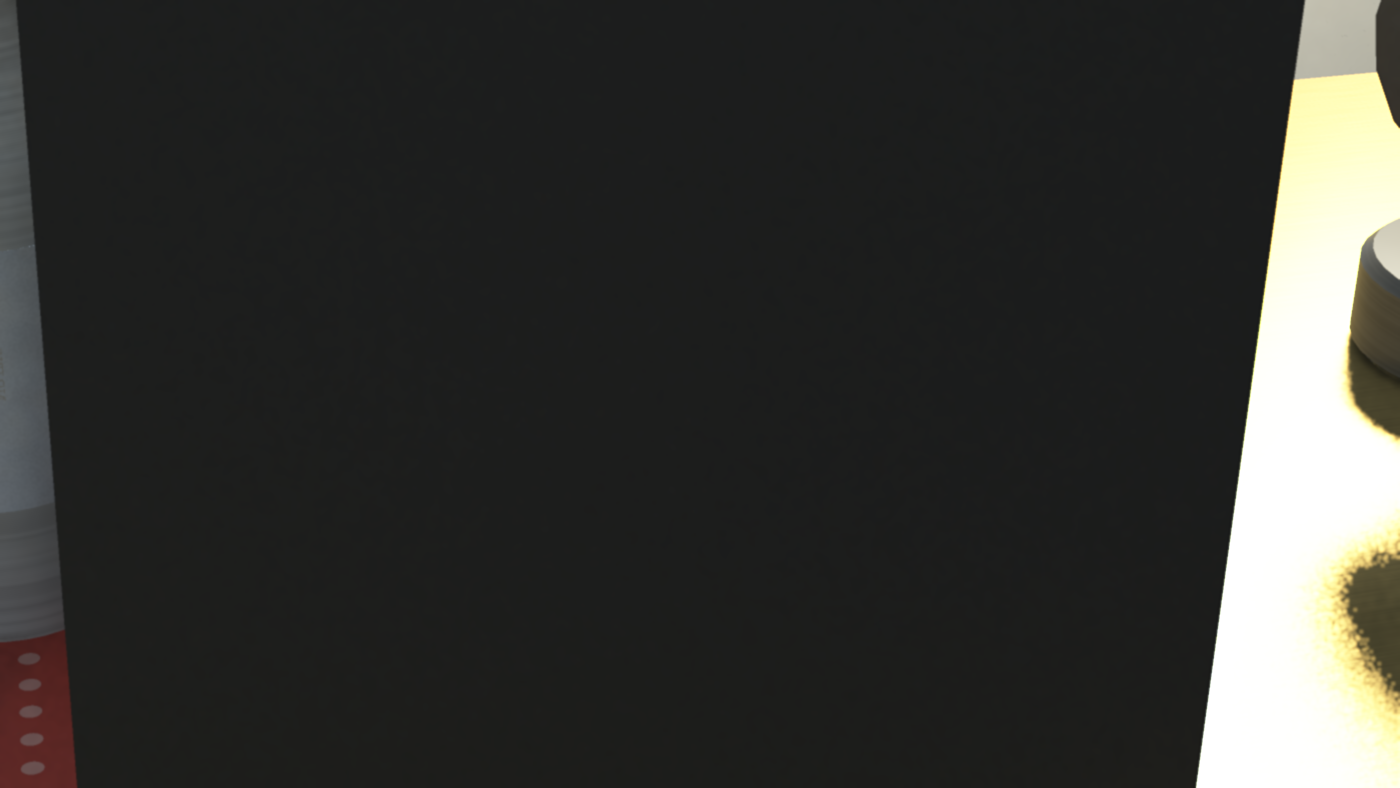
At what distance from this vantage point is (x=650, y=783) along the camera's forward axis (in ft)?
2.190

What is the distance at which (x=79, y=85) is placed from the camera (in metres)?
0.584

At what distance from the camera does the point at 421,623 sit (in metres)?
0.645

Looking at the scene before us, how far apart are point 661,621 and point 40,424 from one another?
190mm

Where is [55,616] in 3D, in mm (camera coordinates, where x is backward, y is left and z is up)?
(-755, 177, -61)

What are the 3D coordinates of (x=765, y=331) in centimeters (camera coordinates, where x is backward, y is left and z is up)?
(-61.5, -1.5, 1.4)

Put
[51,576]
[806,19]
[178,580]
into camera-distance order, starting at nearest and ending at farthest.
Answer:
[806,19]
[178,580]
[51,576]

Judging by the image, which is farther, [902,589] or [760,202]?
[902,589]

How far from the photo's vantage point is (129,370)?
24.17 inches

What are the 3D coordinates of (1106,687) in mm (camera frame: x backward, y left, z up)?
(-660, -97, -70)

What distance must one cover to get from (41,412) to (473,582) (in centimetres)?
15.4

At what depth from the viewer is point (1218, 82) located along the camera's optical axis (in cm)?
59.3

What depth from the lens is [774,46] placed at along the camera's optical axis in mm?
586

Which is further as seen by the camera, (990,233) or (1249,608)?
(1249,608)

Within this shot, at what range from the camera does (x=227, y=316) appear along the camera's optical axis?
609 millimetres

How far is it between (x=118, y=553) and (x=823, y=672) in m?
0.167

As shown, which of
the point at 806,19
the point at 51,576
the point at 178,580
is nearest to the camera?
the point at 806,19

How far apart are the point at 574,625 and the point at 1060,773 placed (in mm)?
125

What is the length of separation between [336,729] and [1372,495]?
363 mm

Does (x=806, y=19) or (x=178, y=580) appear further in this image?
(x=178, y=580)

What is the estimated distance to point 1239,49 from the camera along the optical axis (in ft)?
1.934

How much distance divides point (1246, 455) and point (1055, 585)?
25.4 cm

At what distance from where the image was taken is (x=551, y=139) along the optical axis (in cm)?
59.3
